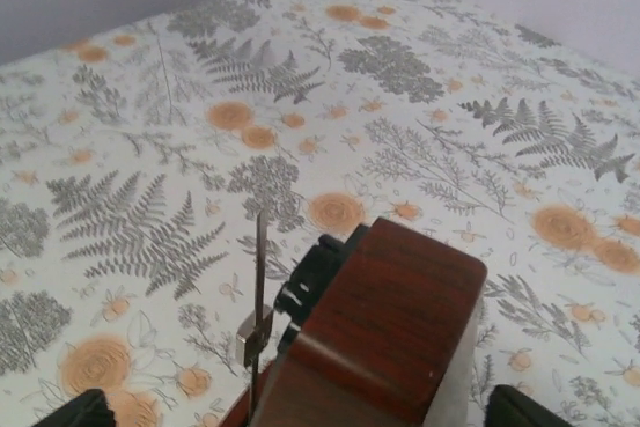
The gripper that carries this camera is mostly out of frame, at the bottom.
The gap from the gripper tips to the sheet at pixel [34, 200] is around 13.5 inches.
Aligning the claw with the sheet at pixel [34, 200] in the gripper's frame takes 8.0 inches to the left and 2.3 inches down.
